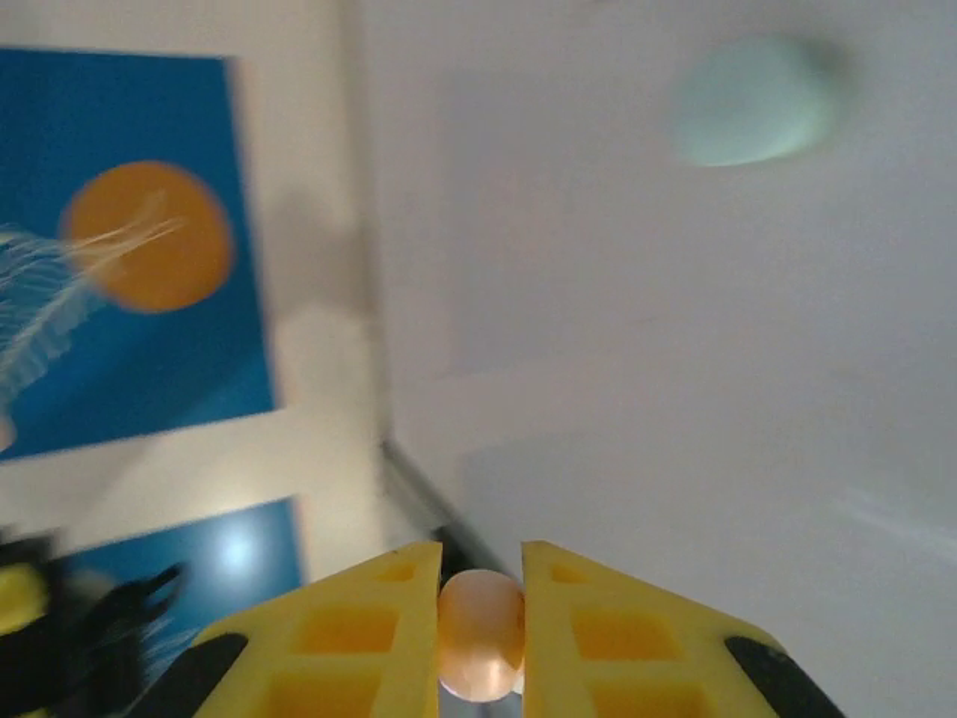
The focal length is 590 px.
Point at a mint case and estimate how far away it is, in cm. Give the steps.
Location: (748, 100)
Opposite edges: (675, 100), (838, 100)
Size in pixels = 838 - 675 = 163 px
Actual size ≈ 5.6 cm
Distance = focal length × actual size / size in pixels = 590 × 5.6 / 163 = 20.3 cm
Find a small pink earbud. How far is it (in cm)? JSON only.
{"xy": [480, 640], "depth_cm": 7.8}
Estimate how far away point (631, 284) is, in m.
0.308
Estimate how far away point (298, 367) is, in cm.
75.3
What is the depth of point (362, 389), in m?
0.800
